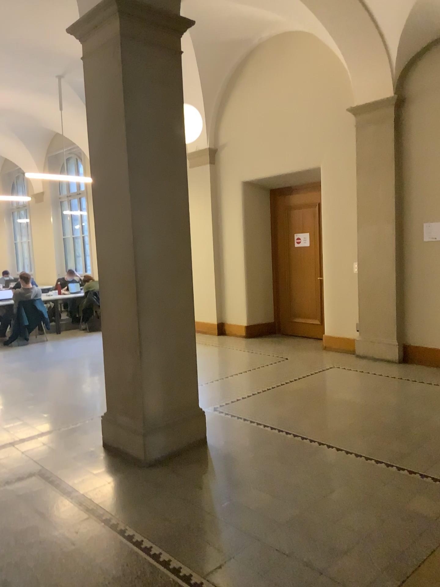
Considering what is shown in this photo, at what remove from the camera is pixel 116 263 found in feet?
11.8

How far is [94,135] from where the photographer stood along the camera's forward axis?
370 cm

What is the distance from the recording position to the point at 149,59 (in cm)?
352

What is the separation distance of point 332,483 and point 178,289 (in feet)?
5.69

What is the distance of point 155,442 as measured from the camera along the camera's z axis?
362 centimetres

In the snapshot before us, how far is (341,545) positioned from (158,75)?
3252 mm

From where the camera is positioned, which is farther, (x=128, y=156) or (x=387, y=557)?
(x=128, y=156)

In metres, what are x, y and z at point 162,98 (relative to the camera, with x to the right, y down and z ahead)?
(-0.41, -1.38, 3.61)

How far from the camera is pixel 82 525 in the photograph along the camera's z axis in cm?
288

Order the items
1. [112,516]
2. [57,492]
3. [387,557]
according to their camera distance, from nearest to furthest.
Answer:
1. [387,557]
2. [112,516]
3. [57,492]

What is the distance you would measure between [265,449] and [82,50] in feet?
11.1

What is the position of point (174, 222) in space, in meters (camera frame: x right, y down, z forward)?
(-0.34, -0.49, 3.69)

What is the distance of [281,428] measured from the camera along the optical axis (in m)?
4.23

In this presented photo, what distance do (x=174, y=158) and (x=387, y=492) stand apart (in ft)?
8.90

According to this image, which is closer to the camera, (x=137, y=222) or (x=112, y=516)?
(x=112, y=516)

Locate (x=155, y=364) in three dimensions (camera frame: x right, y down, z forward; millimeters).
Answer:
(-472, 578, 3660)

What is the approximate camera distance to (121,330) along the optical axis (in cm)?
367

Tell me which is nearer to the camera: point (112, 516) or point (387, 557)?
point (387, 557)

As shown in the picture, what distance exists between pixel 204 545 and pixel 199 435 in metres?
1.33

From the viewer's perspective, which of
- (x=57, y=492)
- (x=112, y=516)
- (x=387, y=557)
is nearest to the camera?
(x=387, y=557)

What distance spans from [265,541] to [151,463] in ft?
4.07

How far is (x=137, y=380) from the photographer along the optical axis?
3.63m

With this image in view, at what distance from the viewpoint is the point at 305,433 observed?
4.10m
